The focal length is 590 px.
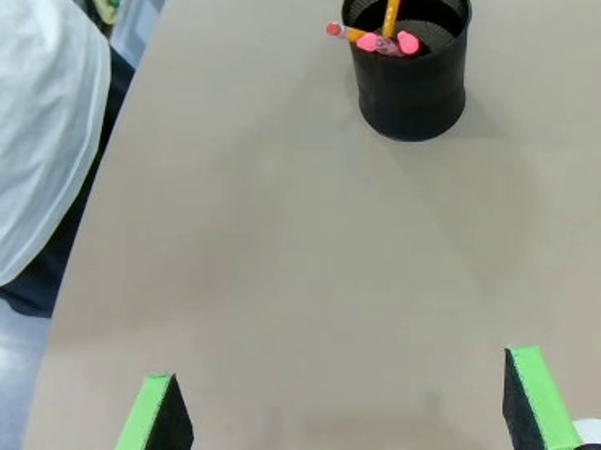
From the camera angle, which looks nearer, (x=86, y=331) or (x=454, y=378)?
(x=454, y=378)

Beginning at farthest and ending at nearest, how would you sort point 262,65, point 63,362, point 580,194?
point 262,65, point 63,362, point 580,194

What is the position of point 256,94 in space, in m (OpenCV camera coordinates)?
(-0.037, -0.106, 0.470)

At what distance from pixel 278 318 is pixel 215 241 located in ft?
0.253

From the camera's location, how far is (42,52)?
547 millimetres

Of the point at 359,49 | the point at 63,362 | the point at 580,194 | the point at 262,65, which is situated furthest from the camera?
the point at 262,65

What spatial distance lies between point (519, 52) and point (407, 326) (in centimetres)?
23.9

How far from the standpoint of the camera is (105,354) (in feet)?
1.355

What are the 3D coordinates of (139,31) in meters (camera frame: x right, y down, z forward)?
(-0.494, -0.586, 1.678)

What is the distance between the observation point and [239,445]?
36.9 cm

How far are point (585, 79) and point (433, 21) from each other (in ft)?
0.452

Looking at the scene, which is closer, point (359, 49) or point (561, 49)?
point (359, 49)

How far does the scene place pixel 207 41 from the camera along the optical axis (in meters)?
0.504

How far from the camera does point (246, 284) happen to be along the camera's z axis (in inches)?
16.16

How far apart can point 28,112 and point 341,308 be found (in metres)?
0.374

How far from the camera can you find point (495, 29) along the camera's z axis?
448mm

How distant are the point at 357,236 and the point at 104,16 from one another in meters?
1.535

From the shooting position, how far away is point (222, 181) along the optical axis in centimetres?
44.6

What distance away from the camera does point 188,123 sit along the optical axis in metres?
0.473

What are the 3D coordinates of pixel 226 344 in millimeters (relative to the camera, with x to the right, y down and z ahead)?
(-51, 82, 397)

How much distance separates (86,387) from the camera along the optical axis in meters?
0.406

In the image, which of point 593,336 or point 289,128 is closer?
point 593,336

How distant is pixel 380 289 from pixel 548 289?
113mm
